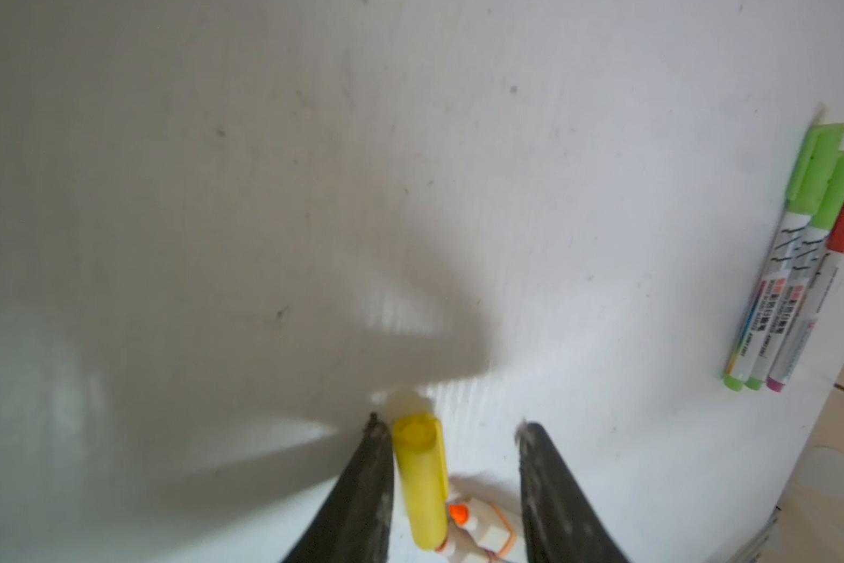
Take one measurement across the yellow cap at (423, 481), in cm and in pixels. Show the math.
Physical size ≈ 1.3 cm
Edges: (402, 484), (447, 479)
Size in the image = √((447 - 402)² + (484 - 479)²) = 45 px
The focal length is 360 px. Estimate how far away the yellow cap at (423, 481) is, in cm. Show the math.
Depth = focal length · physical size / size in the image = 360 · 1.3 / 45 = 10.4 cm
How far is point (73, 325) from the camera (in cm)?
5.7
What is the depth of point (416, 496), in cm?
10.0
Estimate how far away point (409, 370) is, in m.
0.095
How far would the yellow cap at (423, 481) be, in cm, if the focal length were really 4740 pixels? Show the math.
Depth = focal length · physical size / size in the image = 4740 · 1.3 / 45 = 136.9 cm
